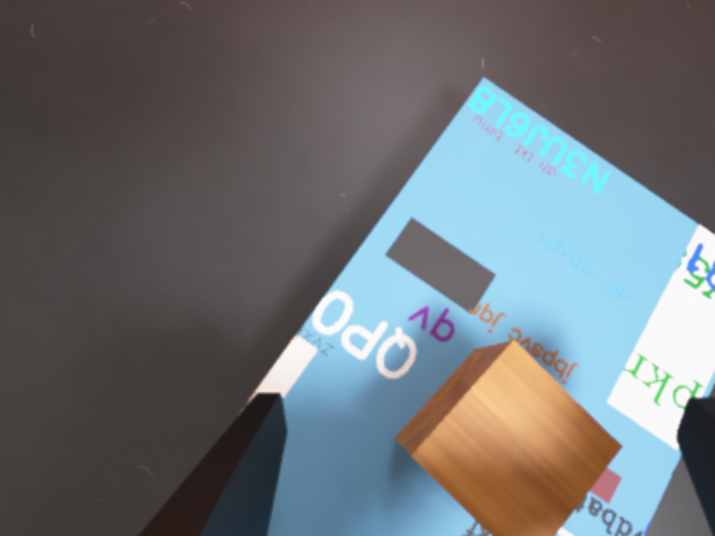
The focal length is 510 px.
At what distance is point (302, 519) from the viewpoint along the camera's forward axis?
5.92 inches

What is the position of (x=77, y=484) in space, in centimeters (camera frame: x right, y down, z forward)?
(-9.0, 7.1, 17.7)

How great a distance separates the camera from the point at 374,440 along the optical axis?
0.15 m

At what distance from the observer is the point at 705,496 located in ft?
0.34

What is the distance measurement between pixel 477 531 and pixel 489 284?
0.251 feet

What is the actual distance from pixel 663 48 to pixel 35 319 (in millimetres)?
280

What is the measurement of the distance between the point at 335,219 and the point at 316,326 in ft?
0.17

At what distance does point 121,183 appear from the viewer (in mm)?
200

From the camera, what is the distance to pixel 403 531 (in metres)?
0.15

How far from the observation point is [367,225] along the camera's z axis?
0.654 feet

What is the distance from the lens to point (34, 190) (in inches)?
7.79

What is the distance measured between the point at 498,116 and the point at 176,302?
0.13 metres

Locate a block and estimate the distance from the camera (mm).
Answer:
[510,447], 120 mm

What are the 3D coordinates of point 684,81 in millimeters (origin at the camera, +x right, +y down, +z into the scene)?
(151, -86, 219)

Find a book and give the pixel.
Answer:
[410, 323]

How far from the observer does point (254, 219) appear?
0.20m
